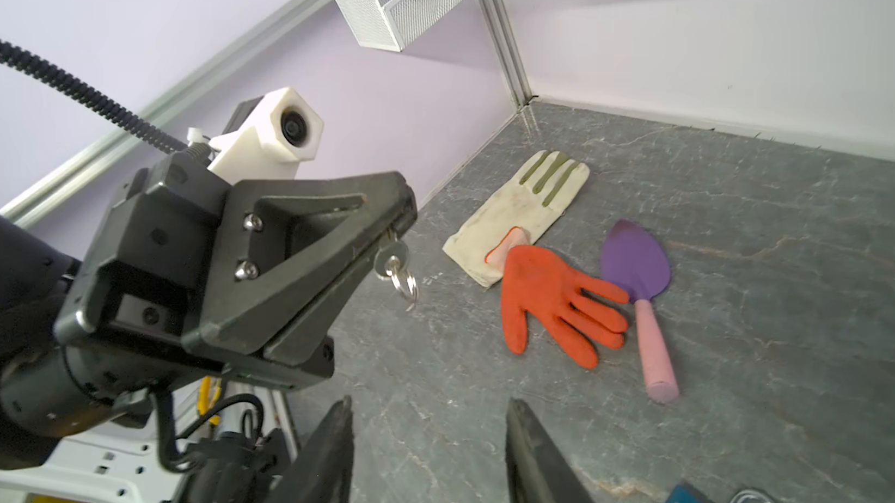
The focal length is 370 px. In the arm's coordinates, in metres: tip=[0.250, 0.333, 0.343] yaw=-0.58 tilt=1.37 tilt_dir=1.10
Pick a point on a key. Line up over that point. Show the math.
Key: pixel (391, 261)
Going straight down, the gripper lands: below the image
Offset right in the image ≈ -0.011 m
Offset up in the image ≈ 0.053 m
Image right, in the arm's axes = (cos(yaw), sin(yaw)) = (cos(-0.58), sin(-0.58)) = (0.836, -0.548)
Image up, in the arm's axes = (-sin(yaw), cos(yaw)) = (0.548, 0.836)
Move = offset right * image right + offset up * image up = -0.011 * (0.836, -0.548) + 0.053 * (0.548, 0.836) = (0.020, 0.050) m
Goal = tip + move = (0.250, 0.333) + (0.020, 0.050) = (0.270, 0.383) m
Distance to move = sqrt(0.020^2 + 0.050^2) = 0.054 m
Lined up already (within 0.02 m)? 0.054 >= 0.02, so no
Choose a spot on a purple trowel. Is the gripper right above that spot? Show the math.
Purple trowel: pixel (636, 266)
Going straight down, the gripper lands: below the image
Offset right in the image ≈ 0.119 m
Offset up in the image ≈ 0.258 m
Image right, in the arm's axes = (cos(yaw), sin(yaw)) = (cos(-0.58), sin(-0.58)) = (0.836, -0.548)
Image up, in the arm's axes = (-sin(yaw), cos(yaw)) = (0.548, 0.836)
Move = offset right * image right + offset up * image up = 0.119 * (0.836, -0.548) + 0.258 * (0.548, 0.836) = (0.241, 0.150) m
Goal = tip + move = (0.250, 0.333) + (0.241, 0.150) = (0.491, 0.483) m
Distance to move = sqrt(0.241^2 + 0.150^2) = 0.284 m
Lined up (within 0.02 m)? 0.284 >= 0.02, so no
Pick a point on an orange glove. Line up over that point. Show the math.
Orange glove: pixel (551, 293)
Going straight down, the gripper lands: below the image
Offset right in the image ≈ 0.017 m
Offset up in the image ≈ 0.246 m
Image right, in the arm's axes = (cos(yaw), sin(yaw)) = (cos(-0.58), sin(-0.58)) = (0.836, -0.548)
Image up, in the arm's axes = (-sin(yaw), cos(yaw)) = (0.548, 0.836)
Move = offset right * image right + offset up * image up = 0.017 * (0.836, -0.548) + 0.246 * (0.548, 0.836) = (0.149, 0.196) m
Goal = tip + move = (0.250, 0.333) + (0.149, 0.196) = (0.399, 0.529) m
Distance to move = sqrt(0.149^2 + 0.196^2) = 0.246 m
Lined up already (within 0.02 m)? 0.246 >= 0.02, so no
